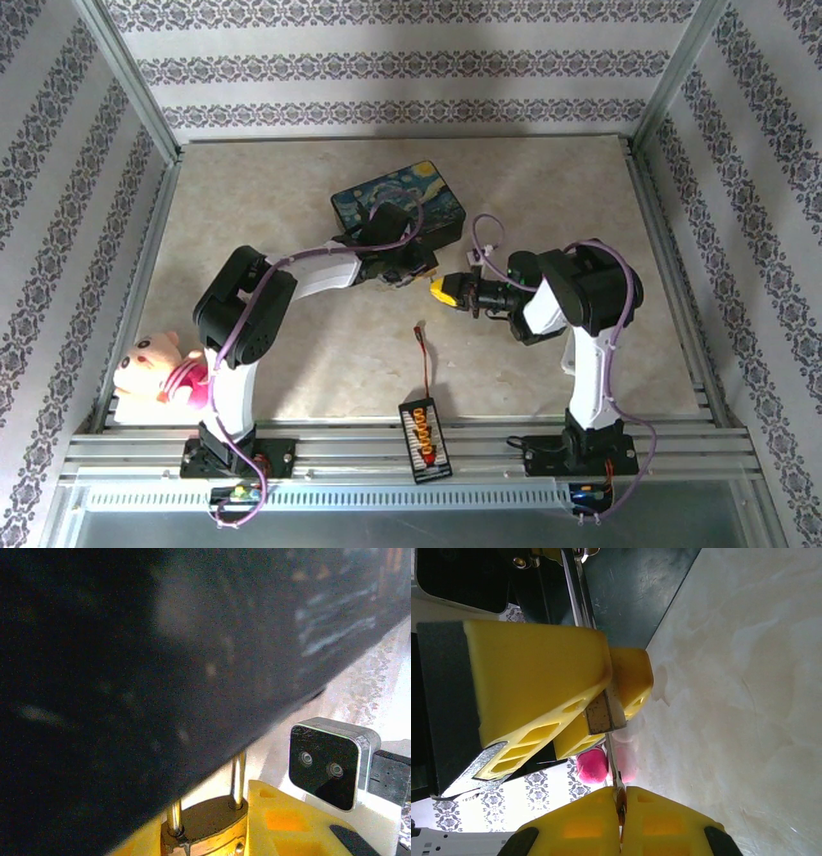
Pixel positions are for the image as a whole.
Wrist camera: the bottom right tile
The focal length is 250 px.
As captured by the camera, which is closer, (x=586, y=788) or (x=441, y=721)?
(x=441, y=721)

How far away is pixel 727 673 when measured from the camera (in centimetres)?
9.8

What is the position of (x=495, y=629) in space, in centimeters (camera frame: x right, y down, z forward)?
(-3.2, -2.0, 6.6)

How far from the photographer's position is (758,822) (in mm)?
85

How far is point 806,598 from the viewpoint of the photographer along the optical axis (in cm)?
6.3

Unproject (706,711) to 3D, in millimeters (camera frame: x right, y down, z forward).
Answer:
(41, 3, 116)

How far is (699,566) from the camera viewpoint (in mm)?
113

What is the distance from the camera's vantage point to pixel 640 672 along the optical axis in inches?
3.70

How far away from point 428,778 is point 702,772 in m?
0.117

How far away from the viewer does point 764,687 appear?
0.079m

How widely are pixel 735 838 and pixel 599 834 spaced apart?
2.59 inches

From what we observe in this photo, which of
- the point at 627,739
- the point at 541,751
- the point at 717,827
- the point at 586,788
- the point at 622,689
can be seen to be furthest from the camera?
the point at 586,788

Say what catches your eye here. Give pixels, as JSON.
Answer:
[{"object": "key", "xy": [615, 771]}]

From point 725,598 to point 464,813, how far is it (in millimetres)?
860

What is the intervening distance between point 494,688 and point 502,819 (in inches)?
32.37

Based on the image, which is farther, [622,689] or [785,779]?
[622,689]

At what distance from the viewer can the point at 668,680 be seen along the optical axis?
161 millimetres

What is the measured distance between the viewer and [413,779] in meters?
0.095
